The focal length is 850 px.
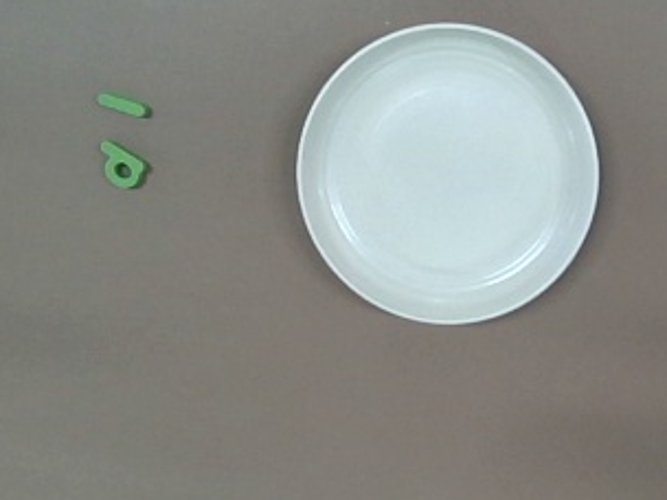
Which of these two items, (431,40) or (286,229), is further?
(286,229)

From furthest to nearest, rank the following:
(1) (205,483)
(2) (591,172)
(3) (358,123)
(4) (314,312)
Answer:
(1) (205,483)
(4) (314,312)
(3) (358,123)
(2) (591,172)

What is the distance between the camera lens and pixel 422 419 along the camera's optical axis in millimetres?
621

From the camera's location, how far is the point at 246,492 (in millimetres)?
658

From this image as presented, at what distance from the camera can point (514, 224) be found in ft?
1.88

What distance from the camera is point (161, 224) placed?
2.046 ft

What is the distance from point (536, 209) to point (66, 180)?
12.84 inches

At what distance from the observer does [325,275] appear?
0.61 metres

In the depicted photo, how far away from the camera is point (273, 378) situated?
2.081 ft

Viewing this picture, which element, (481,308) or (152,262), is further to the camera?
(152,262)

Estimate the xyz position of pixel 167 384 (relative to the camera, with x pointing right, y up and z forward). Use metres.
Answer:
(-0.119, -0.100, 0.650)

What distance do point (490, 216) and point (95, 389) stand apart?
319mm

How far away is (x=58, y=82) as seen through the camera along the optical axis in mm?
613

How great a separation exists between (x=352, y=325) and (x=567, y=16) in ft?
0.85

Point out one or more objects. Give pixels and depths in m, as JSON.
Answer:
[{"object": "beige plate", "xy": [448, 174], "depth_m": 0.575}]

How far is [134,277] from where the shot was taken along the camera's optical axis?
2.085 feet

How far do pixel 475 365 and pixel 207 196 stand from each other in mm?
223

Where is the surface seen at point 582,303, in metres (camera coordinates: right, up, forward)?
(0.176, -0.038, 0.582)
